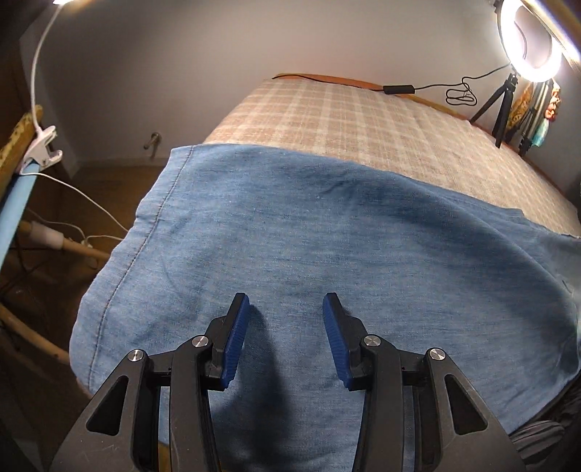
Looking from the camera, how much further away is the point at (187,134) than the point at (140,377)? In centimetres, please. Reply in plain English.
Something like 57 cm.
Looking from the camera, how much further away is the point at (343,154) than the point at (190,180)? In centimetres, please. Reply in plain English.
Something like 4 cm.
Distance between the point at (160,281) and the point at (343,154) please
In centimetres, please. Reply in plain English.
Roughly 19 cm.
Find the depth of the point at (160,281). In centimetres, please. Reply in plain English.
That's 12 cm.
Taking depth into account, what's the distance between the point at (190,180) and the point at (262,313)? In centimetres, please. Reply in plain English.
Looks like 12 cm.
For this image, is the point at (292,273) less than 30 cm away from the camera? Write 1 for yes and 0 for no.
1
Camera distance of the point at (262,313)? In centimetres, please. Reply in plain English.
11 cm.
